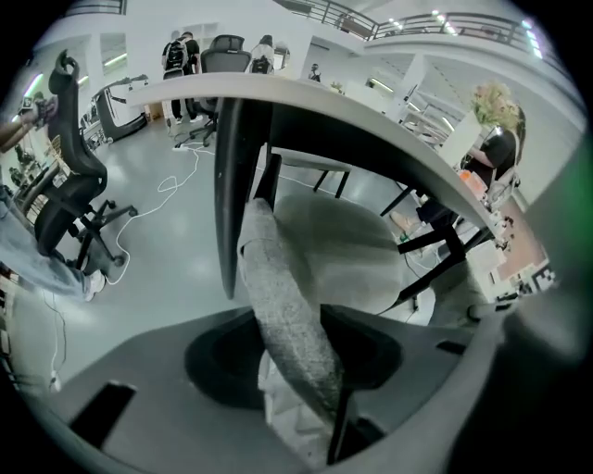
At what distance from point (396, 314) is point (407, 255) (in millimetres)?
582

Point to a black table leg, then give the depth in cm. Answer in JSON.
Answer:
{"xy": [227, 185], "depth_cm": 14.9}

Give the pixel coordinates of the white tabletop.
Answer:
(368,115)

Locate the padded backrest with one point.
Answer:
(282, 306)

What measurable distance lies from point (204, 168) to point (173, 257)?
83.6 centimetres

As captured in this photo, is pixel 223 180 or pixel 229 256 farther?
pixel 229 256

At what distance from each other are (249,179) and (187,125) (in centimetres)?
268.5

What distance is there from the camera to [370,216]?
0.450 meters

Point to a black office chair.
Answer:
(70, 185)

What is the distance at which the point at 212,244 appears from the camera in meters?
0.724

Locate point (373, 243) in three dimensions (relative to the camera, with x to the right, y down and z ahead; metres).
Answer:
(0.232, 0.019, 0.374)

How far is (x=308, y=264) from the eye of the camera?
28.0 cm

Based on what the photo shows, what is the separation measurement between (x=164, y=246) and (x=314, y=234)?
2.815 feet

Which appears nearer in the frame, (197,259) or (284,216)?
(284,216)

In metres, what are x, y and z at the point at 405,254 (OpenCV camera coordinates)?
(0.986, 0.156, 1.044)

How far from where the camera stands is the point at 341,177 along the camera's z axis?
4.742ft

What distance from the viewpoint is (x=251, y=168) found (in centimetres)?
14.9

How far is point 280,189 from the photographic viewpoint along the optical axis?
107.9cm

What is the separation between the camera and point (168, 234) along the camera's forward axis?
0.678m

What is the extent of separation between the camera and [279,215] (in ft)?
1.196

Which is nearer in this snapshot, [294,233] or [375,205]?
[294,233]
